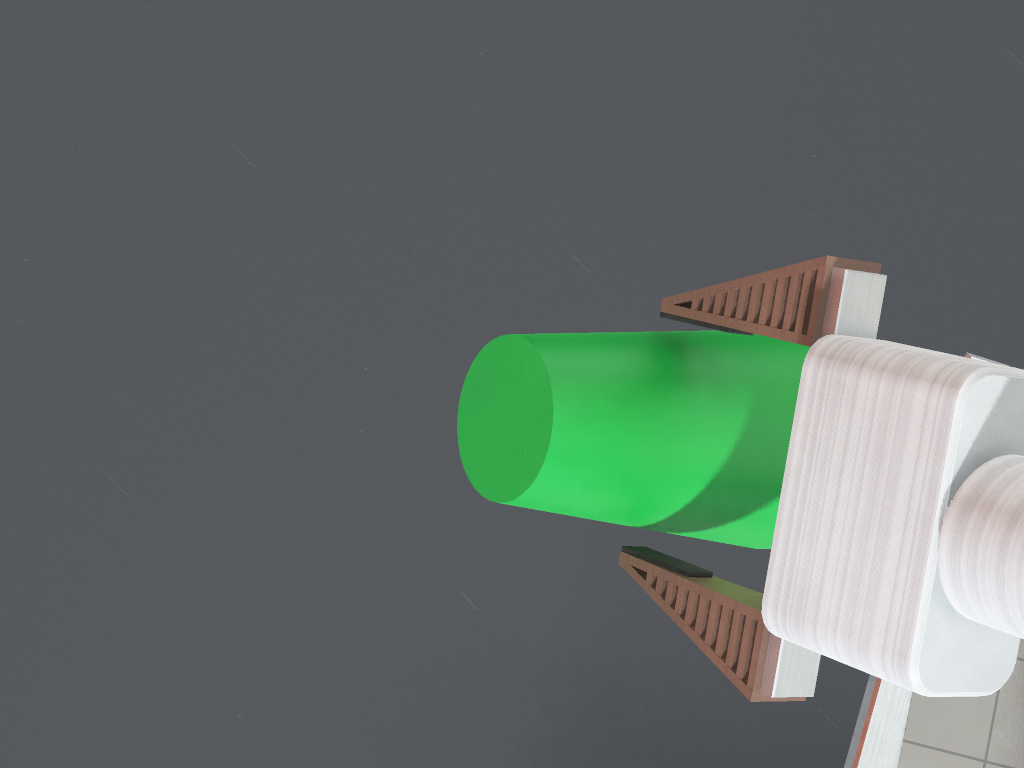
Question: So how far away from us is the cup near (635, 428) in this picture? Measure in m.
Answer: 0.61

Question: From the camera, how far is pixel (400, 526)? Measure in m.
Answer: 1.63

Question: How far off is pixel (385, 5) from whoever took this picture? Measure in m.
Answer: 1.76

Question: What depth would a depth sensor at the camera report for pixel (316, 615)? Measure in m.
Answer: 1.61

Question: how far is it the cup near (635, 428) to pixel (717, 481)
Measure in m.
Answer: 0.04

Question: Depth of pixel (717, 481) from the viewer? Measure in m.
Answer: 0.63

Question: Pixel (365, 740) — depth? Measure in m.
Answer: 1.59

Question: Is pixel (666, 373) further back in the scene than pixel (527, 685)?
Answer: Nope

